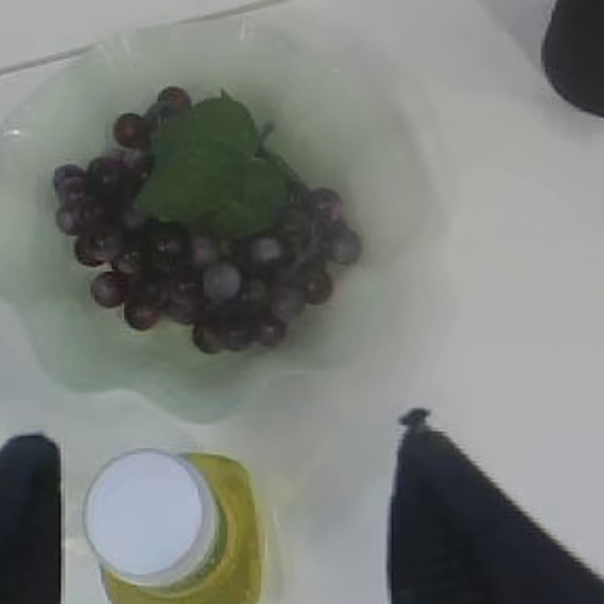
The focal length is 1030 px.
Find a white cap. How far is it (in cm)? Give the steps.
Position in the image: (150, 516)
Opposite edges: (151, 451), (151, 586)
Span in pixels = 586 - 451 = 135 px
Physical span ≈ 4.0 cm
Depth = focal length × physical span / span in pixels = 1030 × 4.0 / 135 = 30.5 cm
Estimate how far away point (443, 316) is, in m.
0.543
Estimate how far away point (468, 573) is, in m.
0.090
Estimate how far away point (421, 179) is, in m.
0.575
